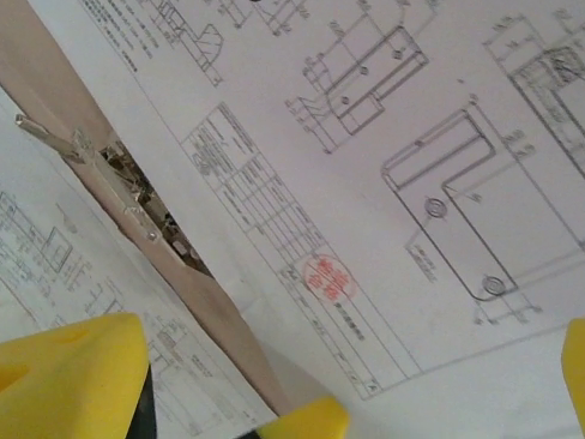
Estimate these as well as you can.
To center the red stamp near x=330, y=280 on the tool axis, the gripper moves 12 mm left and 68 mm down.
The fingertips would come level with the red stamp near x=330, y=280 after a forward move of 101 mm.
